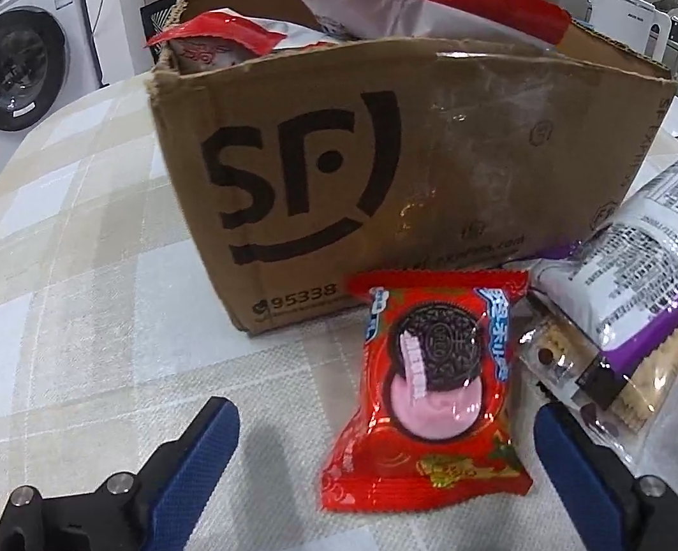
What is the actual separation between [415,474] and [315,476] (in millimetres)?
43

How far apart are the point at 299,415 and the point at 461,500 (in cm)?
8.2

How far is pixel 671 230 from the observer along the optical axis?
0.400 ft

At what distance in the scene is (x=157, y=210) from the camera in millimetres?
274

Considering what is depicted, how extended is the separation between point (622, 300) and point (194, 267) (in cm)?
22.7

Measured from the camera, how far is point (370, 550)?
0.424 ft

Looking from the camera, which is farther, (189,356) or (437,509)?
(189,356)

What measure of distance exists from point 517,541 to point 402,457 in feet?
0.214

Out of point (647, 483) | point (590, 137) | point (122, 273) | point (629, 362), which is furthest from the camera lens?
point (122, 273)

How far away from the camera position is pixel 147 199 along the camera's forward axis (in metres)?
0.284

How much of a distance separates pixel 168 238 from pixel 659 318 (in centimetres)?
27.9

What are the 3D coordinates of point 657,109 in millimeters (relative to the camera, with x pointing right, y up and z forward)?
(182, 103, 159)

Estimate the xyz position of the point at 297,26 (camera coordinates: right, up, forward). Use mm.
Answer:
(-23, 118, 160)

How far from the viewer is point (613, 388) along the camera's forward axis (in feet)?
0.502

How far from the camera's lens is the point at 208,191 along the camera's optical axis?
13.5 centimetres

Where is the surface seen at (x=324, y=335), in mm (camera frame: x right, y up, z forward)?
(-8, -30, 199)

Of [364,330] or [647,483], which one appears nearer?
[647,483]

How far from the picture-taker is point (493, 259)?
8.79 inches

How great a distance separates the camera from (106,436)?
0.160 metres

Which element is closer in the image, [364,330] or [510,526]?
[510,526]

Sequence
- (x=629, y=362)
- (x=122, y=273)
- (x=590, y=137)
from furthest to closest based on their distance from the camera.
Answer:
(x=122, y=273) > (x=590, y=137) > (x=629, y=362)

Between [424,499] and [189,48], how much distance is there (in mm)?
218

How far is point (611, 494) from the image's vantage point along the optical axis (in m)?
0.058
